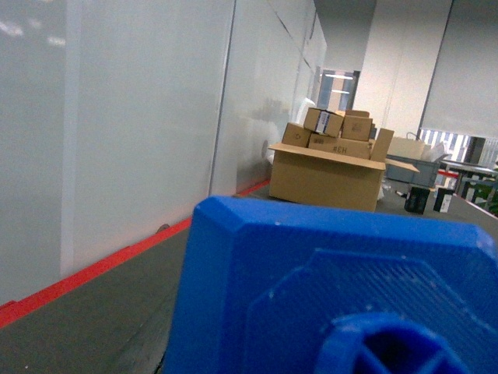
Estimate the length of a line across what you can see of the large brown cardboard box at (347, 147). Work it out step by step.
True size ≈ 27.1 cm
Edge pixels: (309, 141), (370, 151)
Apparent size = √((370 − 309)² + (151 − 141)²) = 62 px
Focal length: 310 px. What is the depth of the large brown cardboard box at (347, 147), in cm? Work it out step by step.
Depth = focal length × true size / apparent size = 310 × 27.1 / 62 = 135.5 cm
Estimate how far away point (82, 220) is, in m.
0.646
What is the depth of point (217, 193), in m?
1.300
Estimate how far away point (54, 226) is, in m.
0.584
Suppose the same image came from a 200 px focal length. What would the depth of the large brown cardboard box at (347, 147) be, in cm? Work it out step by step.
Depth = focal length × true size / apparent size = 200 × 27.1 / 62 = 87.4 cm
